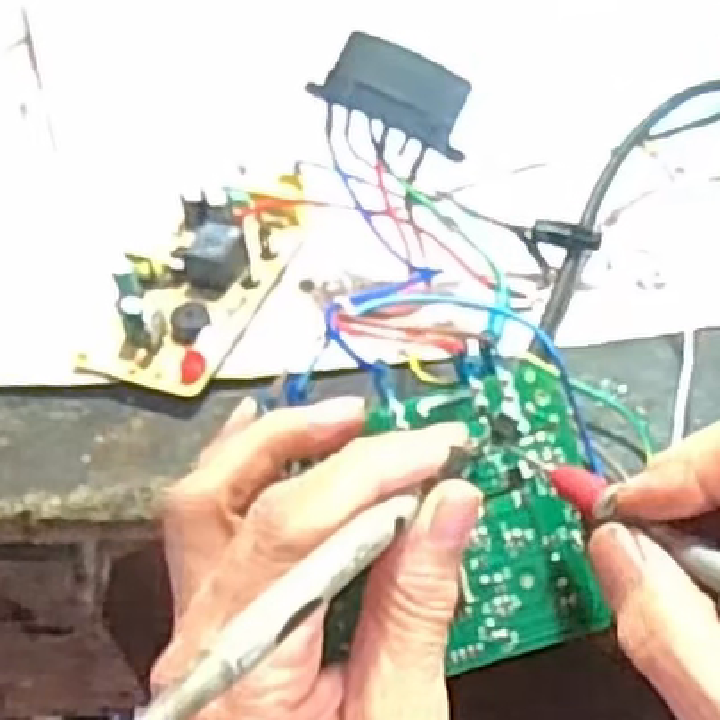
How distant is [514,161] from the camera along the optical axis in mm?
447

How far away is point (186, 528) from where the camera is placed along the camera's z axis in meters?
0.305

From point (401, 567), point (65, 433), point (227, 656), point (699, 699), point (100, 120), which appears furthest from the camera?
point (100, 120)

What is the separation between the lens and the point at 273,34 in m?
0.505

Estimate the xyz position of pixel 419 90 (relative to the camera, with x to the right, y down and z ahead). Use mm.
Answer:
(19, -86, 366)

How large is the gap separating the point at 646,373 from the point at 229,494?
5.70 inches

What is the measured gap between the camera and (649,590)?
0.269m

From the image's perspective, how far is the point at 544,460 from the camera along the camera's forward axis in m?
0.326

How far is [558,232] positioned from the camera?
1.274ft

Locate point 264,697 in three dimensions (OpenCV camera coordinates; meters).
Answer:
(-0.022, 0.077, 0.266)

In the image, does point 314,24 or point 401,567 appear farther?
point 314,24

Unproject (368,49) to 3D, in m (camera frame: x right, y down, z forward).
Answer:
(0.003, -0.100, 0.369)

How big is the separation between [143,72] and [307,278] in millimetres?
153

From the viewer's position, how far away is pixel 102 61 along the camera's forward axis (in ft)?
1.669

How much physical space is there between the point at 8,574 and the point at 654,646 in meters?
0.273

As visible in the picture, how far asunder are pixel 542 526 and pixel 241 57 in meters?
0.273

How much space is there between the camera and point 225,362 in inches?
15.19

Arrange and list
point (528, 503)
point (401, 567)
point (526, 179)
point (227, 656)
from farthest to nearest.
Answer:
point (526, 179) → point (528, 503) → point (401, 567) → point (227, 656)

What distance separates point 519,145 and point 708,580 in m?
0.230

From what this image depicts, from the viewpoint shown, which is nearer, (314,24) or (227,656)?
(227,656)

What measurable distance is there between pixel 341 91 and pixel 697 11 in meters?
0.181

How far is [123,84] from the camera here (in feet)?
1.647

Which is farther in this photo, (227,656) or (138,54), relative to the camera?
(138,54)
